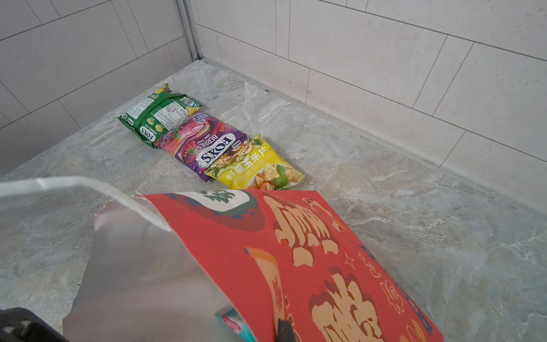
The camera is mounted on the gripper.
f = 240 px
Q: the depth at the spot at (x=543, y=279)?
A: roughly 34.5 centimetres
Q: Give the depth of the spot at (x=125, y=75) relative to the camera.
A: roughly 70.3 centimetres
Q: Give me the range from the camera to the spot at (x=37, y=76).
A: roughly 56.0 centimetres
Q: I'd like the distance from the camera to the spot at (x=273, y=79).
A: roughly 68.7 centimetres
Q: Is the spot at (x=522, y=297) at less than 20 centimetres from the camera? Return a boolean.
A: false
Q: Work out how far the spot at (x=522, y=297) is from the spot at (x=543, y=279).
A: roughly 5.0 centimetres
